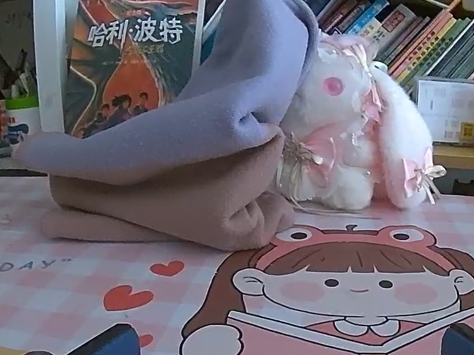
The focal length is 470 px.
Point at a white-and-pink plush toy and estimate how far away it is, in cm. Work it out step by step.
Location: (357, 138)
Endpoints: (358, 208), (369, 50)
Size in pixels = √((369 - 358)² + (208 - 50)²) = 158 px
Physical size ≈ 15.6 cm
Depth = focal length × physical size / size in pixels = 470 × 15.6 / 158 = 46.4 cm
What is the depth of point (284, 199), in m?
0.438
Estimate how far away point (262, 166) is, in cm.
33.0
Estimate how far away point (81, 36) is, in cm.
50.7
